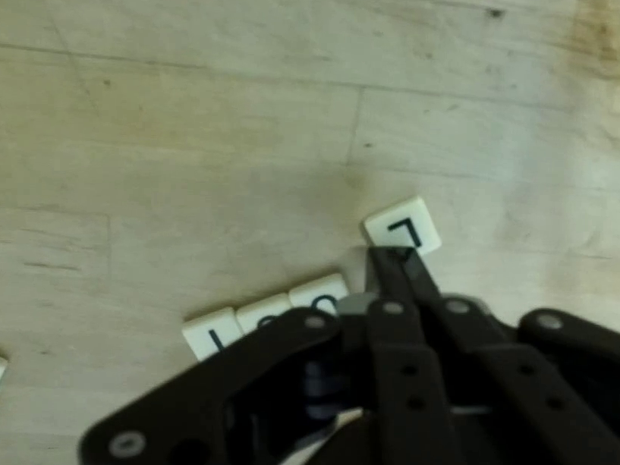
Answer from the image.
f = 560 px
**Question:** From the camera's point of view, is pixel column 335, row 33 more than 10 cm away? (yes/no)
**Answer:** yes

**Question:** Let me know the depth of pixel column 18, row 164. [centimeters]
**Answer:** 15.5 cm

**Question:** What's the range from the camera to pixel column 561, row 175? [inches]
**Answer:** 6.7 in

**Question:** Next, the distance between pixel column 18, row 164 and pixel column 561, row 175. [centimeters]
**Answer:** 15.9 cm

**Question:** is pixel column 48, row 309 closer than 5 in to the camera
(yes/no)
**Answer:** no

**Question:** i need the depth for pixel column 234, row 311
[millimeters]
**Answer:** 183 mm

